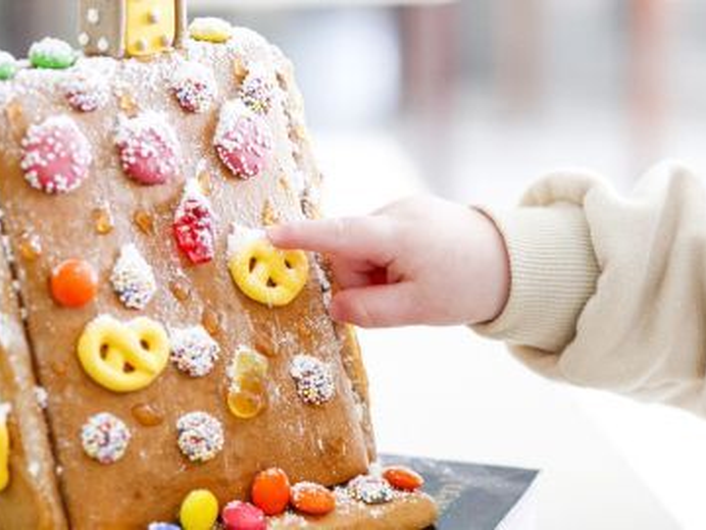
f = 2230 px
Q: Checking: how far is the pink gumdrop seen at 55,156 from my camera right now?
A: 72.3 cm
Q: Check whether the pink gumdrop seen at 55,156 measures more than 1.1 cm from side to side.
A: yes
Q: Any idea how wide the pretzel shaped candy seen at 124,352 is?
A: 2.9 cm
